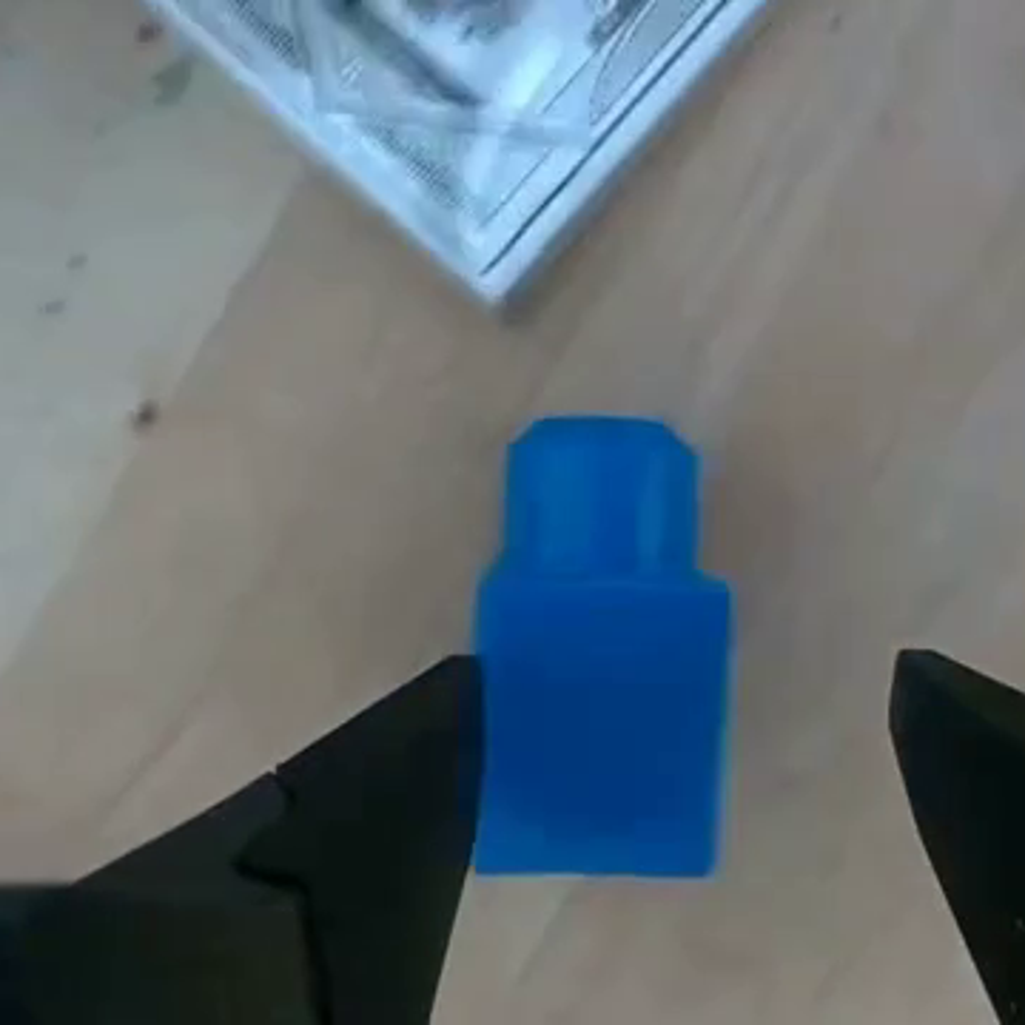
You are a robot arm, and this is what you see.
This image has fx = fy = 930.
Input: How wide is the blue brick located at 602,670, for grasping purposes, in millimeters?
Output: 32
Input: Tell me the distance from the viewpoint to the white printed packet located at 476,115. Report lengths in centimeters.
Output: 12
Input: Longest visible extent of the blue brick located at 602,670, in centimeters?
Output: 6
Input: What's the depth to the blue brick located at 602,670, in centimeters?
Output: 11
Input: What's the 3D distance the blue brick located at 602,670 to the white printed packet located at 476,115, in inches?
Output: 3
